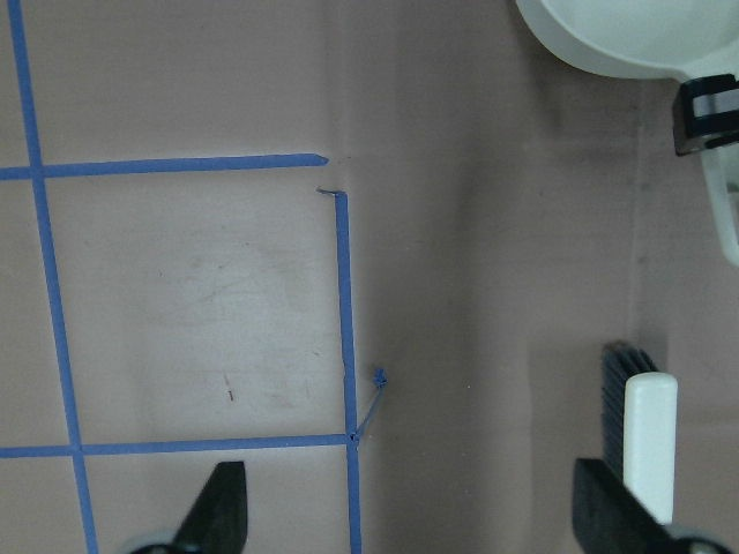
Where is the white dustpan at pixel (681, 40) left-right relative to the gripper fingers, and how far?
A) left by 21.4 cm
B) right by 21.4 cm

B) right by 21.4 cm

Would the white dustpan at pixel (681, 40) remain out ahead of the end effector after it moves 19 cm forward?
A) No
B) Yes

B) Yes

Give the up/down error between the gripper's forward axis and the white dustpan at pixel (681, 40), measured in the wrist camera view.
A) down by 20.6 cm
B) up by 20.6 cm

B) up by 20.6 cm

